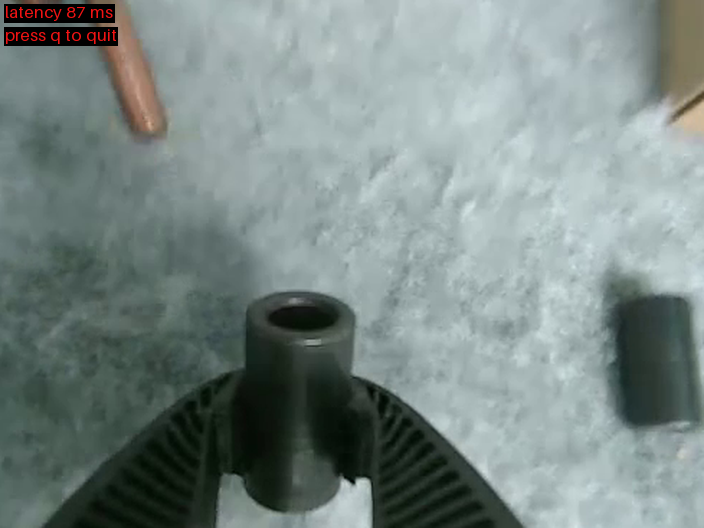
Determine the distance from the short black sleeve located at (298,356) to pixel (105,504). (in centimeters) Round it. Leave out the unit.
3

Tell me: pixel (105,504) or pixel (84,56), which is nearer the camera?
pixel (105,504)

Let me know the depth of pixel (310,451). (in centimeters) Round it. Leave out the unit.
11

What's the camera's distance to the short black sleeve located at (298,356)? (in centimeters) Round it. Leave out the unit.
10

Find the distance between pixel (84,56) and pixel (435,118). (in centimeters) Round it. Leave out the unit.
10

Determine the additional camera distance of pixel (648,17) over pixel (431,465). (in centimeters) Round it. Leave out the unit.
12

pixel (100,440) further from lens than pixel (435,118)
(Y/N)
N

